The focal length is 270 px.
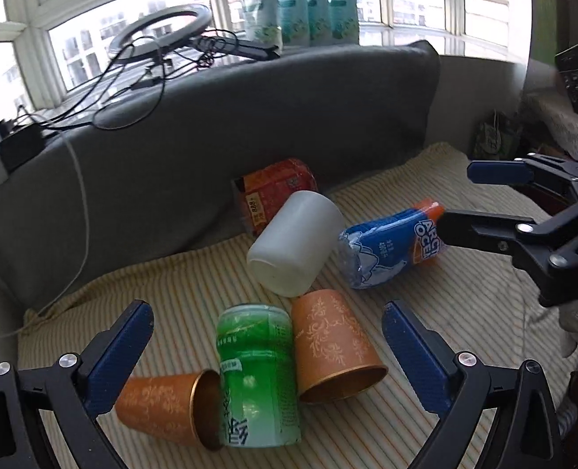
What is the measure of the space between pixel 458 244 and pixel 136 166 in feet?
1.017

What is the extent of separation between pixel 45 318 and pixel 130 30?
64.8cm

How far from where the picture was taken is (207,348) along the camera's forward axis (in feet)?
0.818

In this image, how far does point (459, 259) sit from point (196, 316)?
1.042ft

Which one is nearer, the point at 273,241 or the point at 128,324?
the point at 128,324

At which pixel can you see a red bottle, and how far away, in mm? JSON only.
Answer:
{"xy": [273, 190], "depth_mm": 324}

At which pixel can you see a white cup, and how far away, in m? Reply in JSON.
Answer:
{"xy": [295, 243], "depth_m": 0.249}

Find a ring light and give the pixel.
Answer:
(159, 28)

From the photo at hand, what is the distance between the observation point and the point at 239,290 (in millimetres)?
298

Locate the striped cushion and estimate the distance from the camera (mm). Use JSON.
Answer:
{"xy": [428, 283], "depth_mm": 277}

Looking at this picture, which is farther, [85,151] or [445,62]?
[445,62]

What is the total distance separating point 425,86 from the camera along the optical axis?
1.368 feet

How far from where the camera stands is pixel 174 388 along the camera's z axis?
164 millimetres

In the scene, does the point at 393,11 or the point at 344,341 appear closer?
the point at 344,341

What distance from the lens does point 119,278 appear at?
0.311 metres

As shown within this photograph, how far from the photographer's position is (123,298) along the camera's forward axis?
0.291 m

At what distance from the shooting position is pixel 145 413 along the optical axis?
15.2 centimetres

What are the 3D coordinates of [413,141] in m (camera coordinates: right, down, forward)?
(0.257, -0.187, 0.494)

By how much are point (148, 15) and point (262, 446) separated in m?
0.829

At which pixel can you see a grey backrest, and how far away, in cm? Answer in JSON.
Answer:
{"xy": [228, 128], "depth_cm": 30.3}

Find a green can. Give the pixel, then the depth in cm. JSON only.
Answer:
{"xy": [257, 376], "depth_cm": 17.7}

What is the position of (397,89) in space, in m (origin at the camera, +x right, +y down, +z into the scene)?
(0.192, -0.246, 0.395)

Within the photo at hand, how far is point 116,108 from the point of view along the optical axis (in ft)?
0.794
